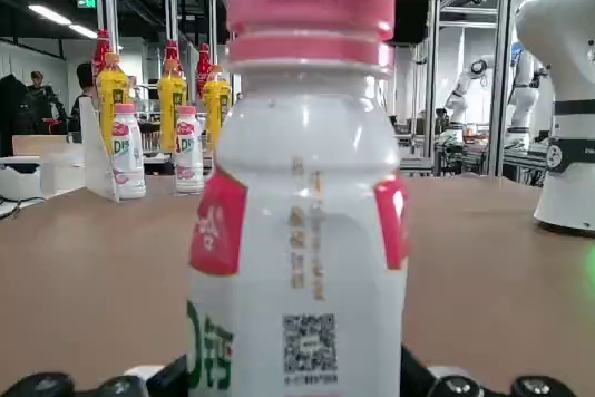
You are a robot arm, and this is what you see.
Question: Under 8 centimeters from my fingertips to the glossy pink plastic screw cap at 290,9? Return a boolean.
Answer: false

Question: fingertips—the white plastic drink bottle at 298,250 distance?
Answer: 2.9 inches

